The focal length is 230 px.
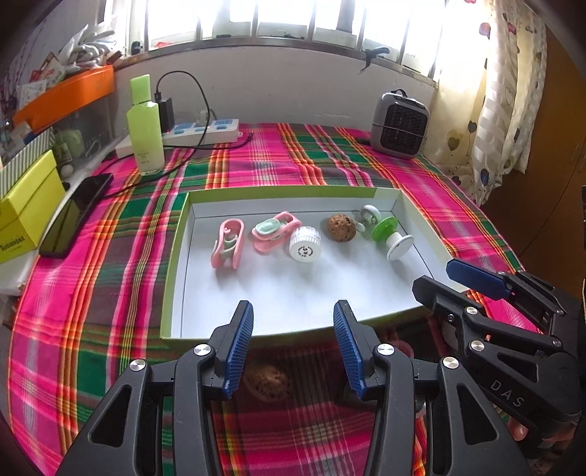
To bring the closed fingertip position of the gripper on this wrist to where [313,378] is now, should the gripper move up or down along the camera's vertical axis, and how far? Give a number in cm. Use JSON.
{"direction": "down", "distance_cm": 5.3}

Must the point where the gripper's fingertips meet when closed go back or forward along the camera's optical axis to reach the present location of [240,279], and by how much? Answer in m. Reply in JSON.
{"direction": "forward", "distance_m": 0.051}

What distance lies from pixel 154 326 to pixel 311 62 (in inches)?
24.53

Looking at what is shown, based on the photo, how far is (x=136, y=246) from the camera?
192mm

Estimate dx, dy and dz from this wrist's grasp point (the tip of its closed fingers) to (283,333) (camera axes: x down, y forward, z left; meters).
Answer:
(0.012, -0.011, 0.005)

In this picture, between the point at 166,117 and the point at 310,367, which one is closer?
the point at 310,367

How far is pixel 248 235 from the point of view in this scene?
0.214 meters

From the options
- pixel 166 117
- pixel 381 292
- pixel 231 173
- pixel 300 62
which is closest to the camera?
pixel 381 292

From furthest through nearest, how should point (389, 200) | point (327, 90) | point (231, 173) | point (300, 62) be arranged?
point (327, 90) → point (300, 62) → point (231, 173) → point (389, 200)

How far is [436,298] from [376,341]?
2.42 inches

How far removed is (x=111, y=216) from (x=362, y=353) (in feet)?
0.980

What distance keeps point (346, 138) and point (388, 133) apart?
0.330 feet

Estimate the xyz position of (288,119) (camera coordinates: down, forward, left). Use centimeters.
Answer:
(-34.8, 53.7, 1.2)

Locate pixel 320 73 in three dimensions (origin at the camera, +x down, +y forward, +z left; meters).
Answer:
(-0.455, 0.453, -0.072)

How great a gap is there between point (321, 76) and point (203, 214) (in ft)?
1.662

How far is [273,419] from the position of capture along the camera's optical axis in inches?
4.49

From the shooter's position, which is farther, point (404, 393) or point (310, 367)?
point (310, 367)

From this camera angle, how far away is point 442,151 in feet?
1.860

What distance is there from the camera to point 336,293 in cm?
18.2

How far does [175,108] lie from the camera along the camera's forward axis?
0.438 m

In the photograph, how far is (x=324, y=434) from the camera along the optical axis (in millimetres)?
109

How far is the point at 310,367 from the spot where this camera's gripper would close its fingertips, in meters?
0.050

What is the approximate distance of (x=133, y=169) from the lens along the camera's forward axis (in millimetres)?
295

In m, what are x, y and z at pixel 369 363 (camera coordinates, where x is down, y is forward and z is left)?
(0.042, 0.071, -0.028)

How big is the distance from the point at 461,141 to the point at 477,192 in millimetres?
201

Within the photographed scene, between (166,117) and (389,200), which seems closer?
(389,200)

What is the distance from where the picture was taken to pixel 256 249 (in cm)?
20.3
